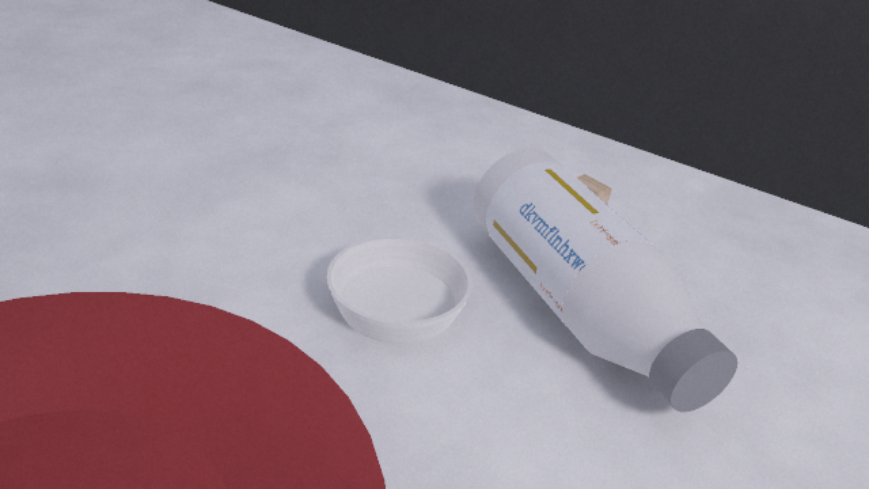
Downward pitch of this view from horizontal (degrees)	34°
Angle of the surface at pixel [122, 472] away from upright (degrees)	90°
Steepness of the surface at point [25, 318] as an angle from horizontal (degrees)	24°
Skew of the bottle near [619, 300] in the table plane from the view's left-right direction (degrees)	66°
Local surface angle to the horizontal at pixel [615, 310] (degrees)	62°
